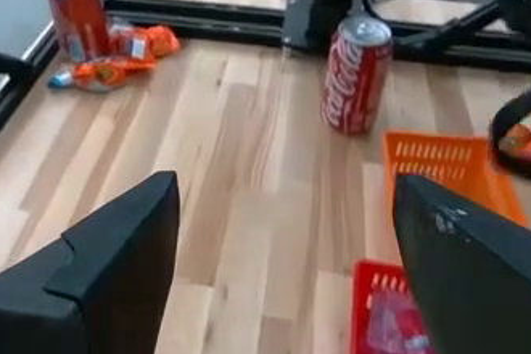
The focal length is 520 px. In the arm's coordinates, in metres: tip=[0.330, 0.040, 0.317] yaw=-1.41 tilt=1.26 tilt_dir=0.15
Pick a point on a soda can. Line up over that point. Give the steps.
Soda can: pixel (361, 41)
Where the gripper would land: below the picture
Offset right in the picture ≈ 0.111 m
Offset up in the picture ≈ 0.390 m
Picture right, in the arm's axes = (cos(yaw), sin(yaw)) = (cos(-1.41), sin(-1.41)) = (0.160, -0.987)
Picture up, in the arm's axes = (-sin(yaw), cos(yaw)) = (0.987, 0.160)
Move = offset right × picture right + offset up × picture up = 0.111 × (0.160, -0.987) + 0.390 × (0.987, 0.160) = (0.403, -0.047) m
New position = tip + move = (0.330, 0.040) + (0.403, -0.047) = (0.733, -0.007) m
Distance to move = √(0.403² + (-0.047)²) = 0.406 m
Lined up to begin with (within 0.02 m)? 0.406 ≥ 0.02, so no
